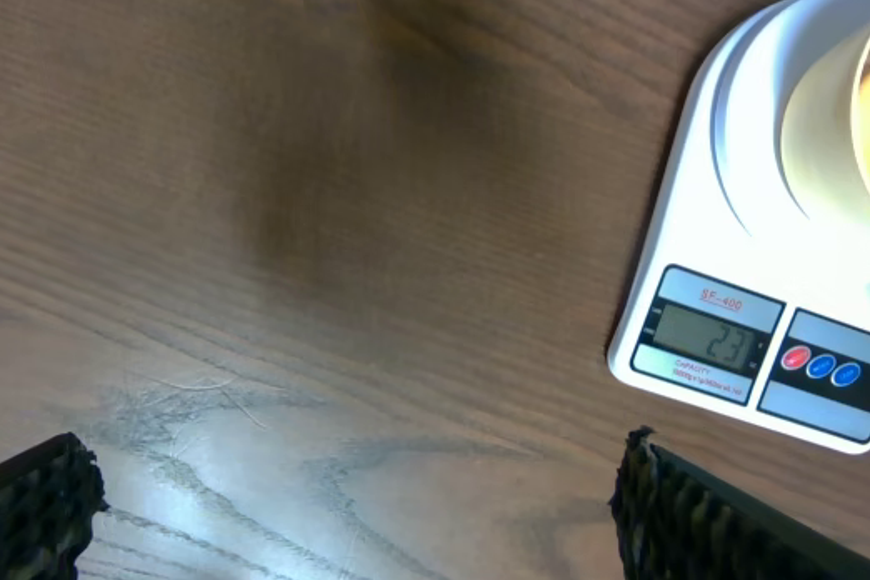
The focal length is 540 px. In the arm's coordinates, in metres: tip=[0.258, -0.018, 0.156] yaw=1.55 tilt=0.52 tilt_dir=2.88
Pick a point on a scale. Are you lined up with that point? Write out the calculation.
Scale: at (732, 167)
Where the gripper would land: (312, 370)
Error right in the image ~ 0.191 m
Error up in the image ~ 0.097 m
Image right, in the arm's axes = (cos(yaw), sin(yaw)) = (cos(1.55), sin(1.55)) = (0.021, 1.000)
Image up, in the arm's axes = (-sin(yaw), cos(yaw)) = (-1.000, 0.021)
Move = error right * image right + error up * image up = 0.191 * (0.021, 1.000) + 0.097 * (-1.000, 0.021) = (-0.093, 0.193) m
Goal = tip + move = (0.258, -0.018) + (-0.093, 0.193) = (0.165, 0.175) m
Distance to move = sqrt((-0.093)**2 + 0.193**2) = 0.214 m
Lined up (within 0.02 m)? 0.214 >= 0.02, so no
